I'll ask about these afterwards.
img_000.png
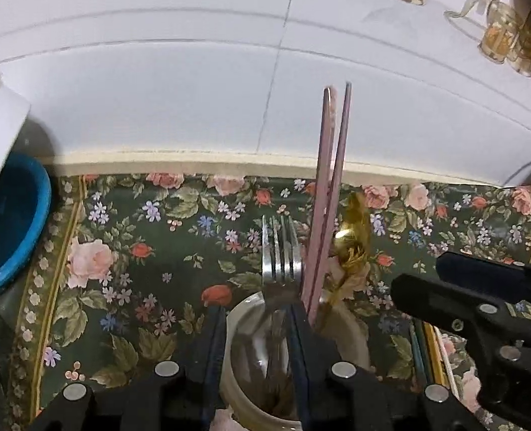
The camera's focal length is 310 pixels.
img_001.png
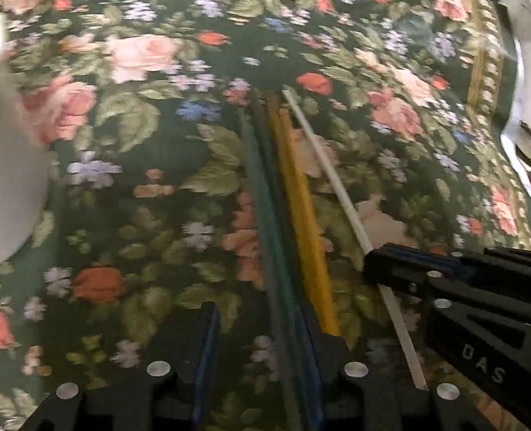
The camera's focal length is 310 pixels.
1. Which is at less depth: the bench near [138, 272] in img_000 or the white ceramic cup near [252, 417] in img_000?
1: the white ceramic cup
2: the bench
1
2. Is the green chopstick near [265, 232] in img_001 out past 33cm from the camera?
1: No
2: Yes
1
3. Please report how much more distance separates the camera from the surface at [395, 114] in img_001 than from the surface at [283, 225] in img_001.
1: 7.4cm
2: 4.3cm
1
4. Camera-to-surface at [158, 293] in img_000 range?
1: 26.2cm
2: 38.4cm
1
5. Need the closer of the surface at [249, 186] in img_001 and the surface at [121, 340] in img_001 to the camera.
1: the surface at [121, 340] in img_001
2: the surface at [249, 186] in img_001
1
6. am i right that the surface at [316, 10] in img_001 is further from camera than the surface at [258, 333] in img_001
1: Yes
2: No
1
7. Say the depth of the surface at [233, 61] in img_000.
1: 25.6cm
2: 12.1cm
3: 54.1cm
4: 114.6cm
1
